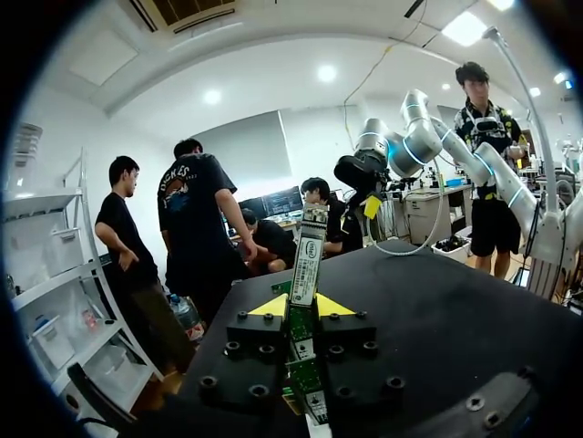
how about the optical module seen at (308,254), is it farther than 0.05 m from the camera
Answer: yes
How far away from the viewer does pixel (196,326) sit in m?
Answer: Depth: 1.364 m.
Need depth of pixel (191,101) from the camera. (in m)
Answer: Close to 1.896 m.
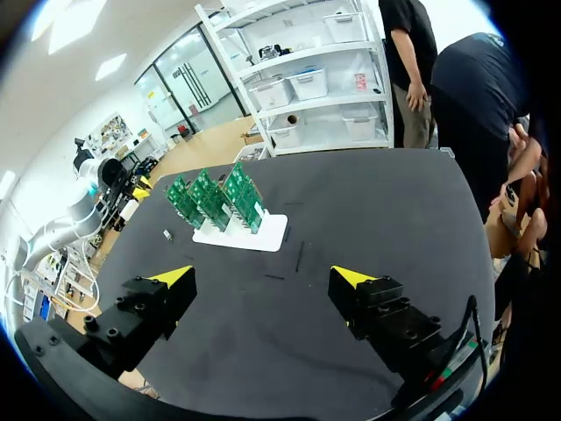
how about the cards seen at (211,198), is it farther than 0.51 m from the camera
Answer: no
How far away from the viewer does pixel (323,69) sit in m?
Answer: Depth: 1.072 m.
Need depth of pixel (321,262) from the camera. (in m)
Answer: Close to 0.275 m.
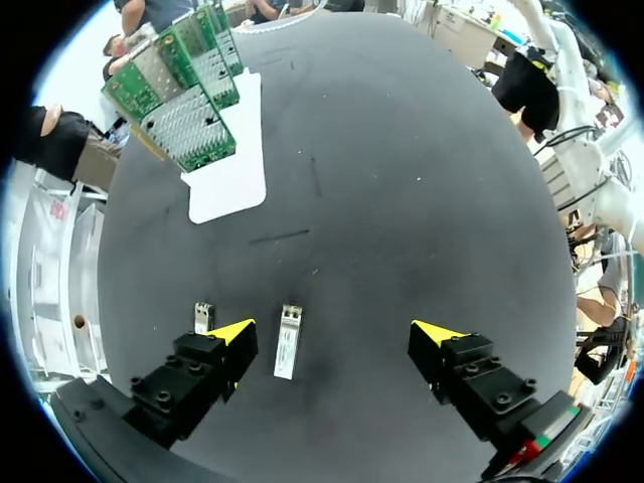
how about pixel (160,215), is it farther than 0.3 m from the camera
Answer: no
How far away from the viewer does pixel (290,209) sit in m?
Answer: Depth: 0.171 m.
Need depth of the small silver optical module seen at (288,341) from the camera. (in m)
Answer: Close to 0.141 m.
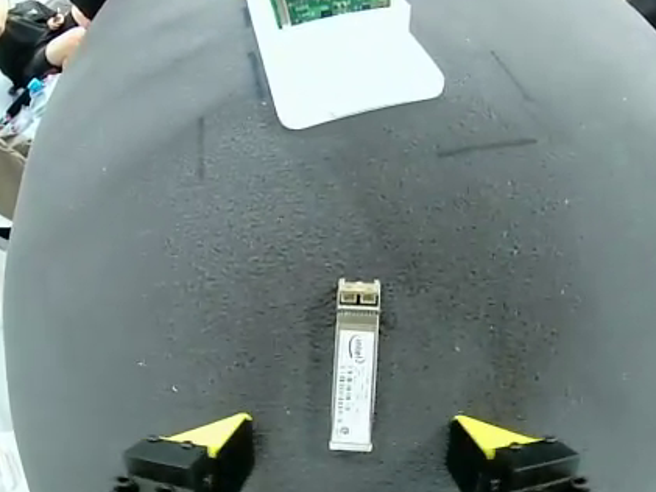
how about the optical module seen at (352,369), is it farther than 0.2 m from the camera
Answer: no
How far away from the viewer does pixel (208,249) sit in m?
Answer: Depth: 0.127 m.
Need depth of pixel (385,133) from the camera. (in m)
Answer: Close to 0.136 m.
